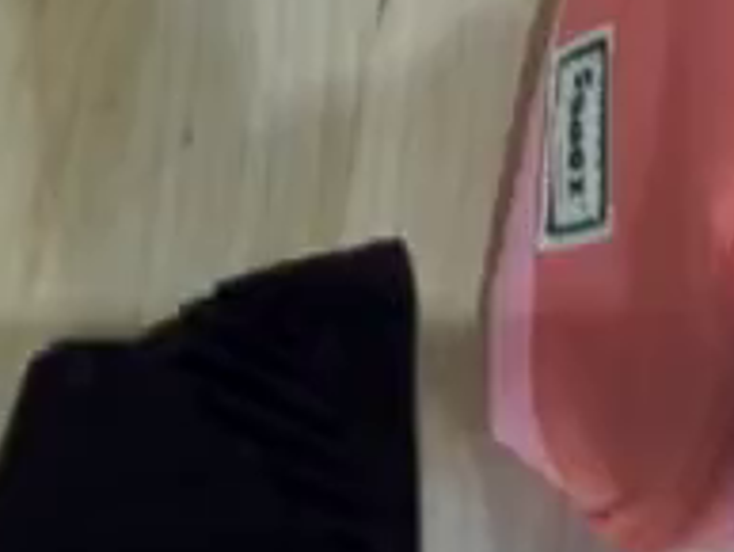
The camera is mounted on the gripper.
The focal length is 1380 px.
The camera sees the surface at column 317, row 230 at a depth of 11 inches.
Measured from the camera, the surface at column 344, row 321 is 6 inches away.
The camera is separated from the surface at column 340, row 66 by 11 inches.
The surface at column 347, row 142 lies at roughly 11 inches from the camera.
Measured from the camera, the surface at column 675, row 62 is 9 inches away.
